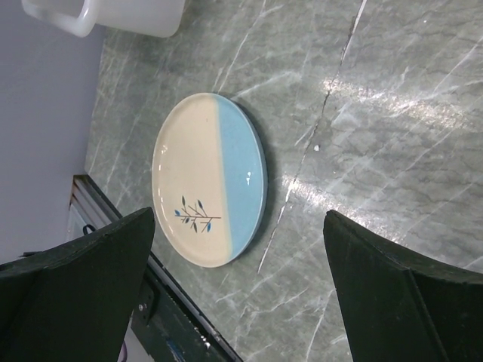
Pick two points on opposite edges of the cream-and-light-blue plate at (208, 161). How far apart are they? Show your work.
True size: about 20.3 cm
Opposite edges: (209, 93), (209, 266)
Size in the image = 266 - 93 = 173 px
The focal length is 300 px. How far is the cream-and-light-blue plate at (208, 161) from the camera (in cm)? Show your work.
Distance from the camera = focal length * true size / size in the image = 300 * 20.3 / 173 = 35.2 cm
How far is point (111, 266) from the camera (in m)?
0.103
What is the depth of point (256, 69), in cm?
31.3
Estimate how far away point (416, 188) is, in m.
0.214
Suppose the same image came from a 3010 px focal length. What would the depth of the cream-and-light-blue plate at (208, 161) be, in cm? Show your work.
Distance from the camera = focal length * true size / size in the image = 3010 * 20.3 / 173 = 353.2 cm
